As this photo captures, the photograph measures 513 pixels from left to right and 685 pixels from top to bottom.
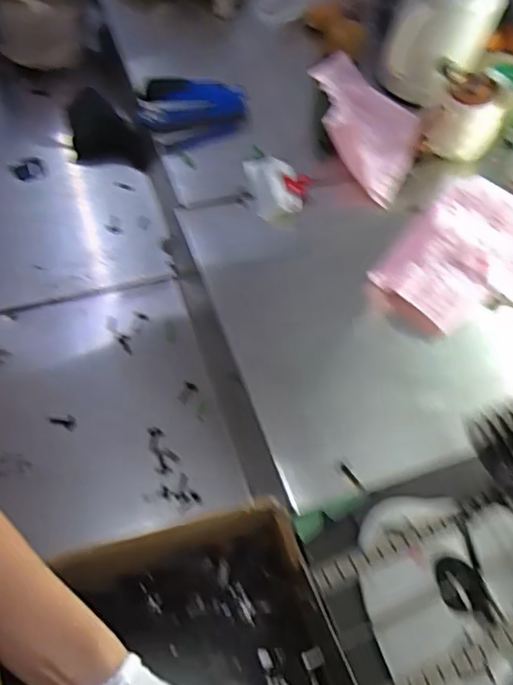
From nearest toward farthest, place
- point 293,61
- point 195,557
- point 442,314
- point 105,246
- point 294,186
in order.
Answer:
point 195,557, point 442,314, point 294,186, point 105,246, point 293,61

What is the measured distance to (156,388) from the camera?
733 millimetres

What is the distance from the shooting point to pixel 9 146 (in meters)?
0.95

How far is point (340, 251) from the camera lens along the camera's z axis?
2.619 ft

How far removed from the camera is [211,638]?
521mm

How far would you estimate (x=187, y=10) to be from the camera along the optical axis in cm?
97.3

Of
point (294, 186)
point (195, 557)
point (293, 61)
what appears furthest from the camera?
point (293, 61)

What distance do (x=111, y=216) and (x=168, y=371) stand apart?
28.4cm

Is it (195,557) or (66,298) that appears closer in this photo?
(195,557)

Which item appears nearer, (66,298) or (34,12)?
(66,298)

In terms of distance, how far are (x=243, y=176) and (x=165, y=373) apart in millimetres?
282

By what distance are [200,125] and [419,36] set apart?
13.02 inches

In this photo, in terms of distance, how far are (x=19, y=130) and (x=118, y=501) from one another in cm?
70.7

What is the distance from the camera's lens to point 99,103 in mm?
957

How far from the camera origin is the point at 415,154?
32.37 inches

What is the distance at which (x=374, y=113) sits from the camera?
82.5 centimetres

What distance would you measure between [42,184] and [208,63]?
392 millimetres

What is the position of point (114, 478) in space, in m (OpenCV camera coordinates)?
(-0.163, 0.154, 0.669)

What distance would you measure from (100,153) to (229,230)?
1.087ft

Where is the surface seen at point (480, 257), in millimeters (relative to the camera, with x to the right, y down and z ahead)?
(264, -101, 686)

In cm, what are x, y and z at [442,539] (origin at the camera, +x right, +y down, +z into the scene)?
(16.0, 16.9, 51.6)

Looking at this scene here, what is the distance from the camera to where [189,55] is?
40.68 inches

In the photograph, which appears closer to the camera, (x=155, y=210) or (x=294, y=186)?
(x=294, y=186)
